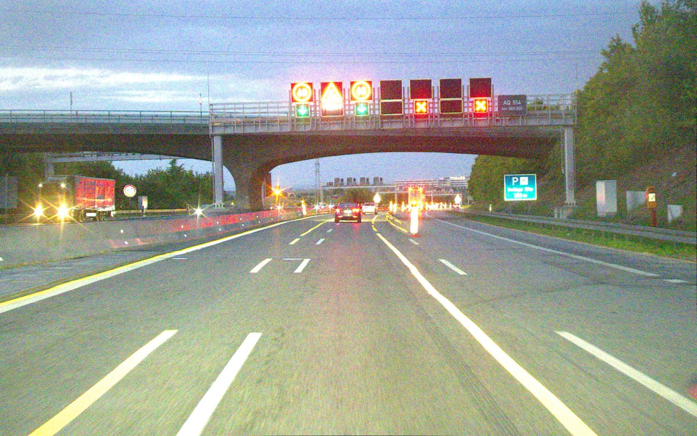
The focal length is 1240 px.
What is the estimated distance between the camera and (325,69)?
75.6m

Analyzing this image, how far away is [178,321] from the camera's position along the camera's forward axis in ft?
51.3

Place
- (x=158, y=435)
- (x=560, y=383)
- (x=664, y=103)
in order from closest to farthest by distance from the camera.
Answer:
(x=158, y=435) → (x=560, y=383) → (x=664, y=103)

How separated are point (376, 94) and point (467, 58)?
5.91 metres

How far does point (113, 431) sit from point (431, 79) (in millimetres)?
68123

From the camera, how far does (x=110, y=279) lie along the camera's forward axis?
23.3 metres

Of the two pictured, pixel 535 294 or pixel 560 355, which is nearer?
pixel 560 355

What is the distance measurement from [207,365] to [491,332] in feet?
14.0

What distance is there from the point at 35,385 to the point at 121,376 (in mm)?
858

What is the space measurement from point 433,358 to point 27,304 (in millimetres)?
8070

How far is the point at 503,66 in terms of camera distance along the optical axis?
75162mm

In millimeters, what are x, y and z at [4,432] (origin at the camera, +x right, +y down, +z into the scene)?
(-2236, 1427, 8147)

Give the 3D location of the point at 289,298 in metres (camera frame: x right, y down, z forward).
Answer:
(-0.88, 1.31, 19.33)

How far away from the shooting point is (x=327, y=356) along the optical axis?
11996mm

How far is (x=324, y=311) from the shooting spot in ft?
56.4

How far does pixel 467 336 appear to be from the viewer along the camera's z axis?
1395cm

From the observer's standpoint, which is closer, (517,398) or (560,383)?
(517,398)

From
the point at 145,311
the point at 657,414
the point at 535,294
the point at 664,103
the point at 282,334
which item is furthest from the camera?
the point at 664,103

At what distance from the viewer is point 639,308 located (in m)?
17.6

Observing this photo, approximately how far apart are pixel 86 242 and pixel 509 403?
2271 cm

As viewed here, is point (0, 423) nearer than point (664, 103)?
Yes

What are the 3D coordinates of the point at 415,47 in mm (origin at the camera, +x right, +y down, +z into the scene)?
(4203, -9980, 75224)

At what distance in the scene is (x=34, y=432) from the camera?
8.15 m
